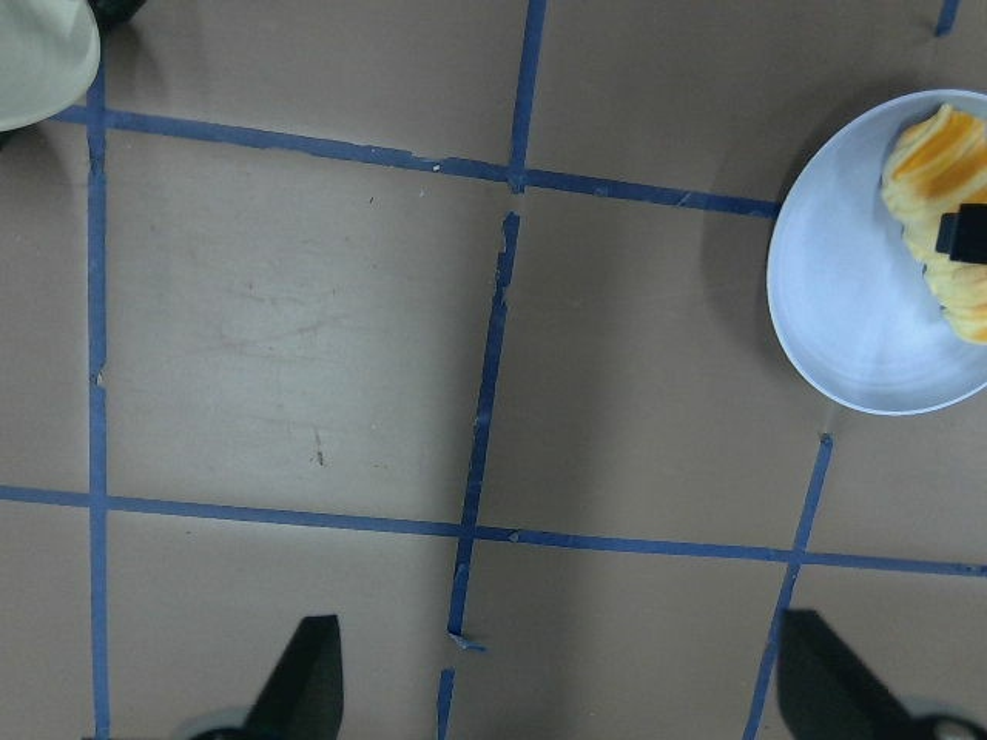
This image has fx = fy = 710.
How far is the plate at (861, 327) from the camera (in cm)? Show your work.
Actual size ≈ 19.3 cm
Opposite edges: (876, 107), (876, 413)
Size in pixels = 413 - 107 = 306 px
Depth = focal length · actual size / size in pixels = 710 · 19.3 / 306 = 44.8 cm
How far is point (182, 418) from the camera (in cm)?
45.4
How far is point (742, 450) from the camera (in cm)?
49.3
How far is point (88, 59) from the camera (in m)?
0.37
